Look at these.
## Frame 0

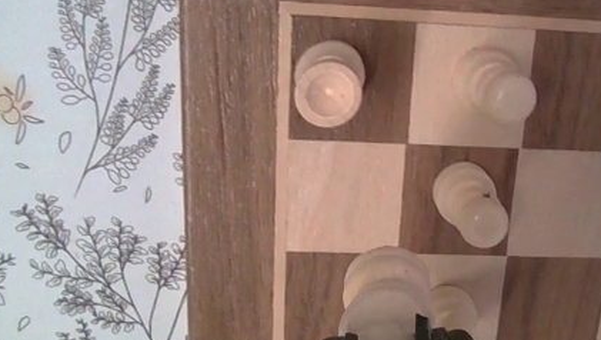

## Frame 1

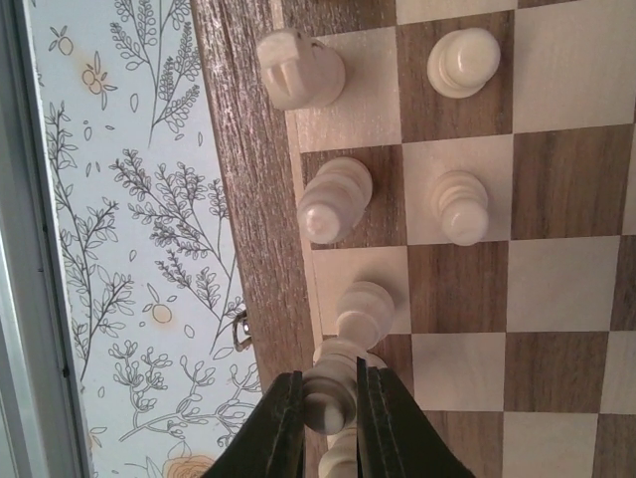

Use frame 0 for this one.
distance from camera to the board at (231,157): 6.3 inches
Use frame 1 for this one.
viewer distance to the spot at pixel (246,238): 5.5 inches
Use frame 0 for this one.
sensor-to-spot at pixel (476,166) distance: 6.1 inches
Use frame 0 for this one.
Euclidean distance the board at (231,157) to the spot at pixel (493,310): 3.3 inches
